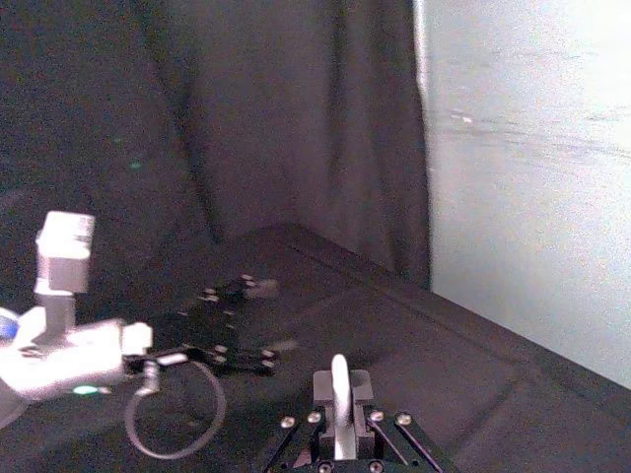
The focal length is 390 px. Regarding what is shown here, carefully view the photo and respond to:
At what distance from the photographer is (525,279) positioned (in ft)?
2.537

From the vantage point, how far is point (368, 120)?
818 mm

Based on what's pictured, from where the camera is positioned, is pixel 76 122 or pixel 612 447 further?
pixel 76 122

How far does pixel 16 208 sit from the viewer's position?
2.113ft

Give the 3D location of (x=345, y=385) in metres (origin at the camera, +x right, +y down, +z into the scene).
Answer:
(0.011, 0.055, 0.143)

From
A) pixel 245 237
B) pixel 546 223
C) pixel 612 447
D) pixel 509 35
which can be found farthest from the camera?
pixel 245 237

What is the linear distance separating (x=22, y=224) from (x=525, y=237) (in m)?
0.908

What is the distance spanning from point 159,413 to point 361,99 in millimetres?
665

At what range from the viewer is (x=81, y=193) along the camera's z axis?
68.0 cm

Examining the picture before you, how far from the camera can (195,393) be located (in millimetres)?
450

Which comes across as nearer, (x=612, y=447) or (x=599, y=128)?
(x=612, y=447)

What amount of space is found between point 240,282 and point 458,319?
0.934 feet

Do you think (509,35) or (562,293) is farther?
(562,293)

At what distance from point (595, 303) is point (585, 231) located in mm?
135

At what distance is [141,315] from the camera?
24.89 inches

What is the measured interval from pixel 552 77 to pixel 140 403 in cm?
74.3

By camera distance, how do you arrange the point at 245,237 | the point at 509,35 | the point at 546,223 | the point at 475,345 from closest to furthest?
the point at 475,345, the point at 509,35, the point at 546,223, the point at 245,237

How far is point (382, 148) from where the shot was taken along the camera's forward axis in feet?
2.779

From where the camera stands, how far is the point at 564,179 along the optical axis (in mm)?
644

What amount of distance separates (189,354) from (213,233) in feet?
1.635

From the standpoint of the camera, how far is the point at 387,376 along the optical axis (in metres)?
0.437

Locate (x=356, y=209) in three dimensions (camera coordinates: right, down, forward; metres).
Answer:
(0.097, -0.064, 0.904)

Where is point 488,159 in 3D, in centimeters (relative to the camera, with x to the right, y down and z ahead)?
(33.5, -15.1, 74.6)
